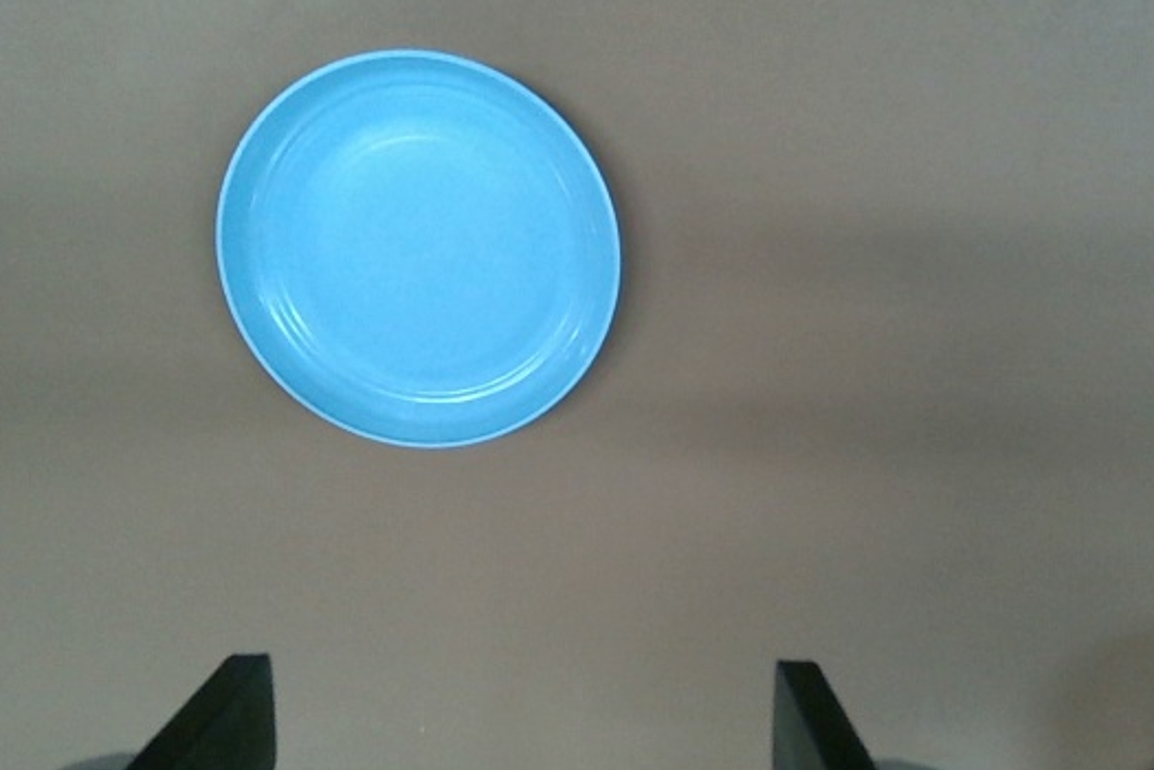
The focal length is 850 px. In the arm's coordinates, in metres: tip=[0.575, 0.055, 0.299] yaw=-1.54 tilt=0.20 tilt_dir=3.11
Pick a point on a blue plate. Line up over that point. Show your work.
Blue plate: at (418, 247)
Spot straight below the gripper: (568, 313)
Error right in the image ≈ -0.076 m
Error up in the image ≈ 0.033 m
Image right, in the arm's axes = (cos(yaw), sin(yaw)) = (cos(-1.54), sin(-1.54)) = (0.031, -1.000)
Image up, in the arm's axes = (-sin(yaw), cos(yaw)) = (1.000, 0.031)
Move = error right · image right + error up · image up = -0.076 · (0.031, -1.000) + 0.033 · (1.000, 0.031) = (0.031, 0.077) m
New position = tip + move = (0.575, 0.055) + (0.031, 0.077) = (0.606, 0.132) m
Length of the move = √(0.031² + 0.077²) = 0.083 m
Lined up before the move (within 0.02 m)? 0.083 ≥ 0.02, so no
